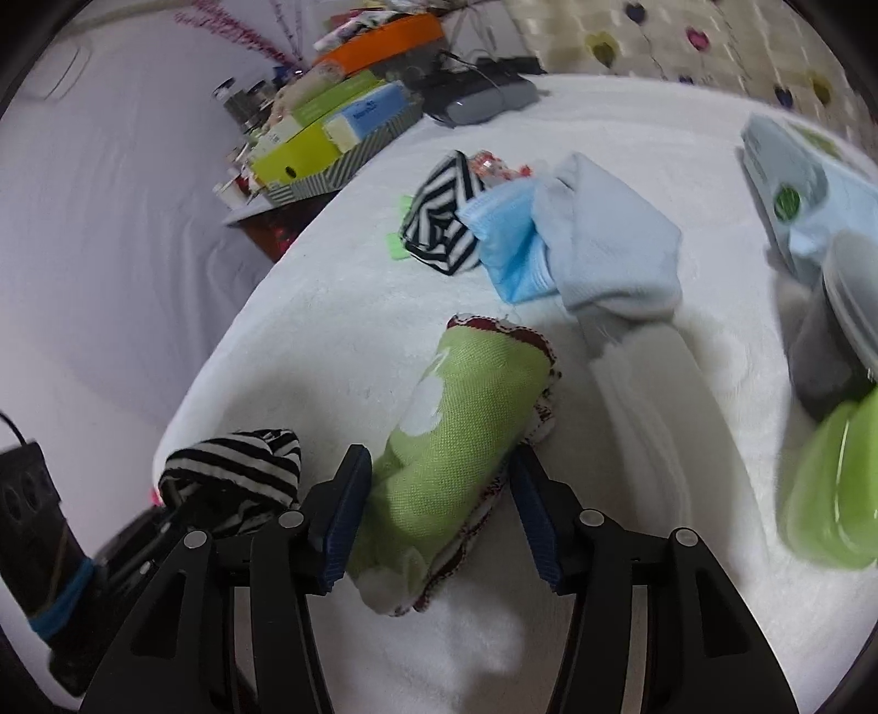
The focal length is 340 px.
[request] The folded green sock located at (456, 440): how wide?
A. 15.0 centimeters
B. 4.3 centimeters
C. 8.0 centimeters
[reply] B.
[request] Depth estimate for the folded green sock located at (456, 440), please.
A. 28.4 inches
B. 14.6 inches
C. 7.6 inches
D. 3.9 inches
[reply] D.
